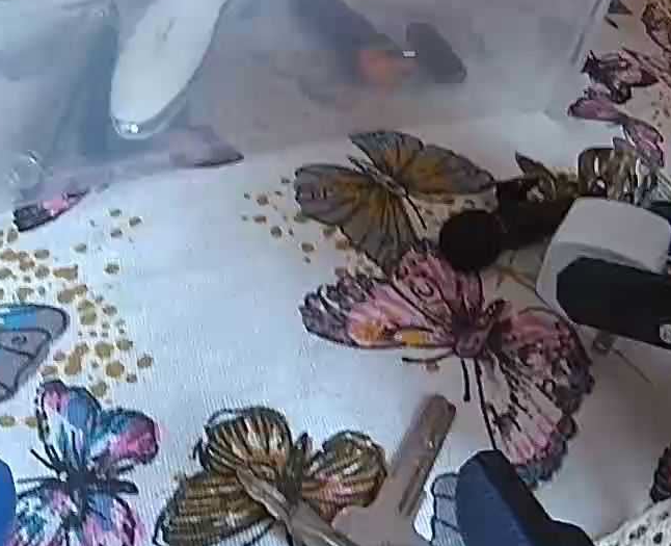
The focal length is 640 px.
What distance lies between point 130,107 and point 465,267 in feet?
0.374

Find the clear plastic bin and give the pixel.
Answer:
(497, 32)

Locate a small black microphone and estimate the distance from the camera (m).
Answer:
[485, 232], 0.197 m

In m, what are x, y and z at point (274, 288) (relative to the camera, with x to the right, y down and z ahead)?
(-0.018, 0.004, 0.184)

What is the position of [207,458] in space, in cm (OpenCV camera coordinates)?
(-3.0, 4.4, 14.5)

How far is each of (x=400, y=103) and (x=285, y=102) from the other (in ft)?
0.161

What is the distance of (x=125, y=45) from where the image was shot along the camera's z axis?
0.159 metres

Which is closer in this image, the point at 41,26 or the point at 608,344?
the point at 41,26

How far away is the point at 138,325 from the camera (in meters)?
0.166

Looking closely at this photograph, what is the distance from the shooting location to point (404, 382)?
0.560ft

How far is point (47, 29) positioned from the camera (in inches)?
5.60

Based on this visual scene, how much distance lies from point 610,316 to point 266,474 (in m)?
0.097

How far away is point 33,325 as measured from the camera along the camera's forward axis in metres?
0.159

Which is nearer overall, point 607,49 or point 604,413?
point 604,413

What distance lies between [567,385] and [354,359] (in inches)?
2.58

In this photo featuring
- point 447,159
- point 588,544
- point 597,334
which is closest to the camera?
point 588,544

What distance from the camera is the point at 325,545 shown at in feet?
0.447

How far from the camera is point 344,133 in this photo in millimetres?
233

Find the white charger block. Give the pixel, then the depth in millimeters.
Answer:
(598, 235), 183 millimeters

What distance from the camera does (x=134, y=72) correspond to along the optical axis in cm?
16.9
